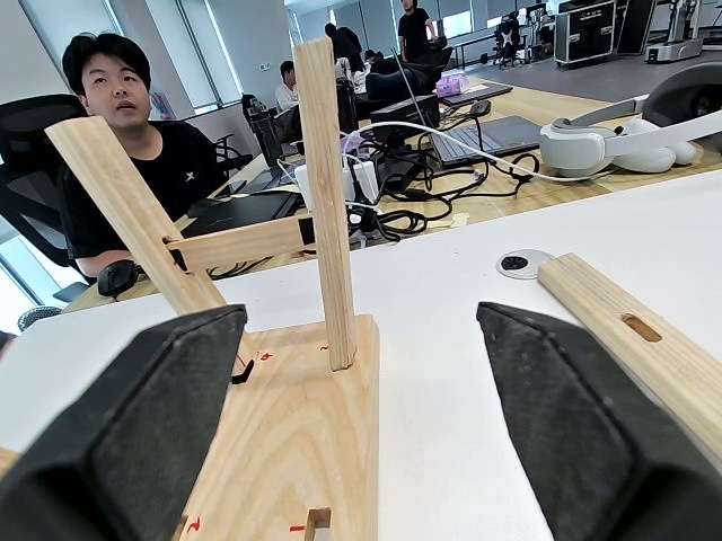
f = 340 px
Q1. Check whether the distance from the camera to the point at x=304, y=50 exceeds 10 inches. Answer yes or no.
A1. No.

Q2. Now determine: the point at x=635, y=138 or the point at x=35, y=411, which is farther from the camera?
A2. The point at x=635, y=138, by depth.

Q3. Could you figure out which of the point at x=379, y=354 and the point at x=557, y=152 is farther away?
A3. The point at x=557, y=152.

